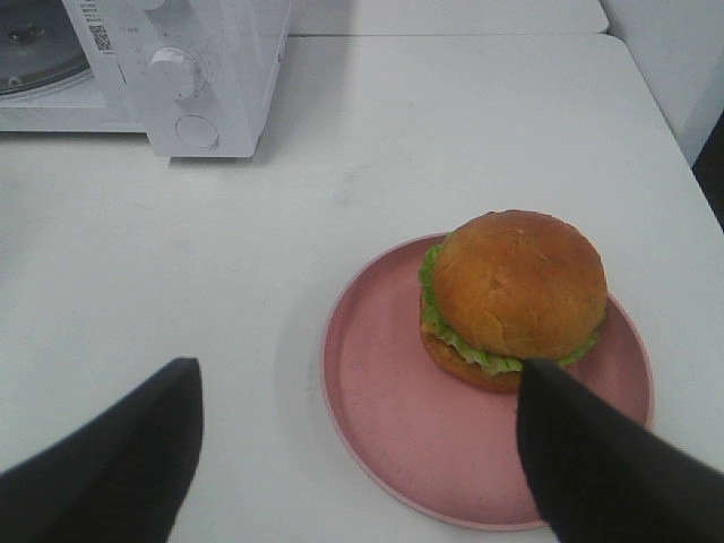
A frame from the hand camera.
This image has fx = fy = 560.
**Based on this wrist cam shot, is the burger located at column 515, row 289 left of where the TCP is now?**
No.

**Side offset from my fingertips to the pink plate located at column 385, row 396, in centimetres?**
Right: 2.0 centimetres.

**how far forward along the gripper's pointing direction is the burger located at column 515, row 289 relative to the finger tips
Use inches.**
6.9 inches.

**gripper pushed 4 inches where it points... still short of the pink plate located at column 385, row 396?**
Yes.

